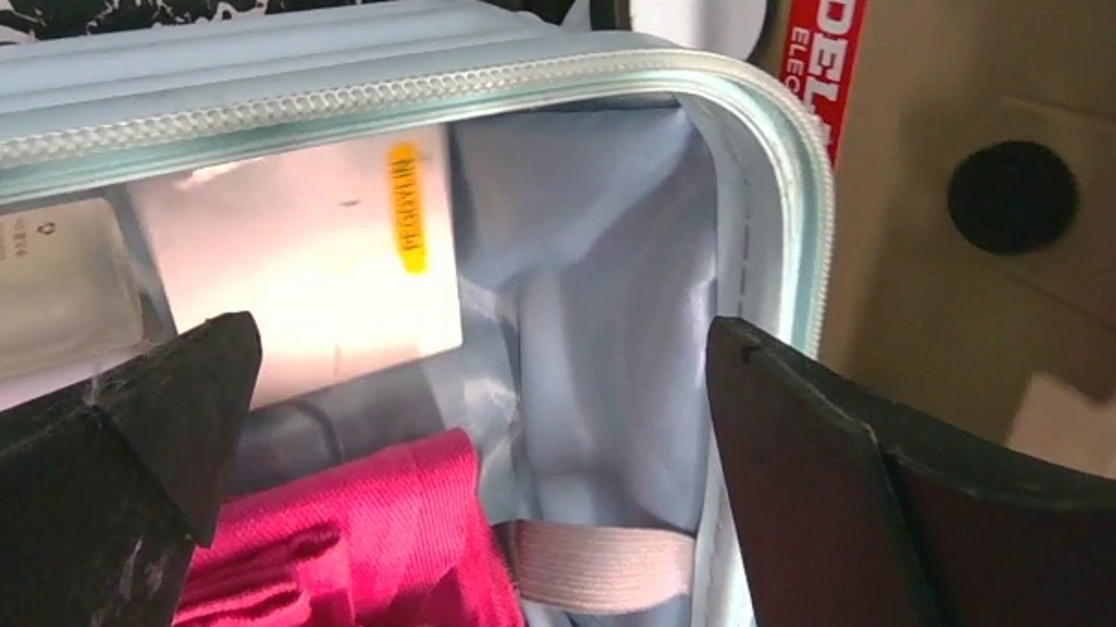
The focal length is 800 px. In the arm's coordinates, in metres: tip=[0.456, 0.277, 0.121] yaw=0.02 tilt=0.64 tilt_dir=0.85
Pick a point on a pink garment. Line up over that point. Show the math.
Pink garment: pixel (352, 556)
Going straight down, the gripper lands at: (360, 207)
Offset right in the image ≈ -0.021 m
Offset up in the image ≈ -0.073 m
Image right, in the arm's axes = (cos(yaw), sin(yaw)) = (cos(0.02), sin(0.02)) = (1.000, 0.020)
Image up, in the arm's axes = (-sin(yaw), cos(yaw)) = (-0.020, 1.000)
Move = offset right * image right + offset up * image up = -0.021 * (1.000, 0.020) + (-0.073) * (-0.020, 1.000) = (-0.020, -0.073) m
Target = tip + move = (0.456, 0.277) + (-0.020, -0.073) = (0.436, 0.204) m
Length of the move = sqrt((-0.020)^2 + (-0.073)^2) = 0.076 m
Lined up to begin with (within 0.02 m)? 0.076 >= 0.02, so no
